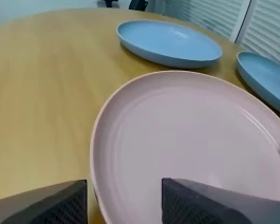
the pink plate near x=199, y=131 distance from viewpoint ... 15.5 cm.
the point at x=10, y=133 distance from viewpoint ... 15.3 cm.
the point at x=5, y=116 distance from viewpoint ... 16.6 cm.
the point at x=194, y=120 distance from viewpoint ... 16.0 cm.
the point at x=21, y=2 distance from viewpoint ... 123.2 cm.
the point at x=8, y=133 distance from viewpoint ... 15.2 cm.
